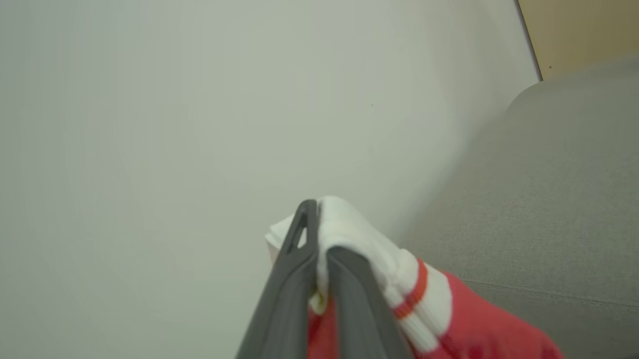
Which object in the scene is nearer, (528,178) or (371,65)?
(528,178)

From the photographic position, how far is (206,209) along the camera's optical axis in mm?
653

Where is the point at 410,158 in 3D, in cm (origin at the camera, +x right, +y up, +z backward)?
(30.5, 6.9, -99.6)

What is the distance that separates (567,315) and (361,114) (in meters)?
0.67

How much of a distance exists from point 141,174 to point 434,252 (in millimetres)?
599

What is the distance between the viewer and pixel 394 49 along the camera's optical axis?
0.98 m

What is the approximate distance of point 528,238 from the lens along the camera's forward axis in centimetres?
47.6

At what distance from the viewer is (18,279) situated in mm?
482

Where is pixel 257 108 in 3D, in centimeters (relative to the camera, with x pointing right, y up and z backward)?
(-14.8, 17.1, -72.6)

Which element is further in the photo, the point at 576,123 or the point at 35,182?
the point at 576,123

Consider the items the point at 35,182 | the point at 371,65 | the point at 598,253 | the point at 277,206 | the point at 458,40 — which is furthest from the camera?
the point at 458,40

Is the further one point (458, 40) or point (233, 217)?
point (458, 40)

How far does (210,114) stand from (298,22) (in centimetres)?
35.5

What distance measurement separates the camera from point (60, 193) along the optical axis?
517 mm

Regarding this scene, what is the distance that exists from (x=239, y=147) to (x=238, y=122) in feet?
0.19

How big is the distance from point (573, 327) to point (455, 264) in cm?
18.8

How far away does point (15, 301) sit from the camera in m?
0.48

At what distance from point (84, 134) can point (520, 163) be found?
0.90m

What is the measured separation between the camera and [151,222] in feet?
1.95

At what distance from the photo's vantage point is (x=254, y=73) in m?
0.72

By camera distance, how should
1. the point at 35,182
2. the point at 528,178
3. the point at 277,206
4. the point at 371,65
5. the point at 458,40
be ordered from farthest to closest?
1. the point at 458,40
2. the point at 371,65
3. the point at 277,206
4. the point at 528,178
5. the point at 35,182

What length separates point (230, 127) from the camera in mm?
688

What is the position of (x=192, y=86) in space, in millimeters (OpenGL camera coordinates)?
(-273, 200, -648)
